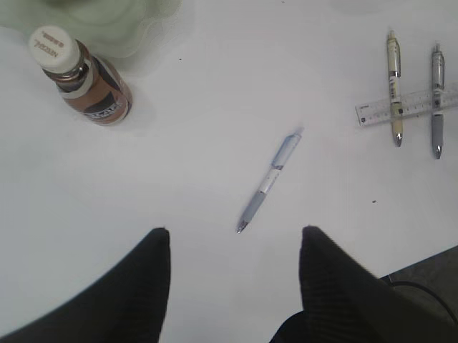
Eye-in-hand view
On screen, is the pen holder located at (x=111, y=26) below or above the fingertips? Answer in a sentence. In the image, the pen holder located at (x=111, y=26) is above the fingertips.
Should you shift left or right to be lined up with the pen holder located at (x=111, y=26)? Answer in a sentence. The pen holder located at (x=111, y=26) lies to the gripper's left.
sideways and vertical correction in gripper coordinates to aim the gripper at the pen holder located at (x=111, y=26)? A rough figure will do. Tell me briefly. Move the gripper 15 centimeters left and 7 centimeters up.
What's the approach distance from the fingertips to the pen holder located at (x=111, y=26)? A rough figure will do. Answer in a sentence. Measured along the approach axis, the fingertips are short of the pen holder located at (x=111, y=26) by 35 centimeters.
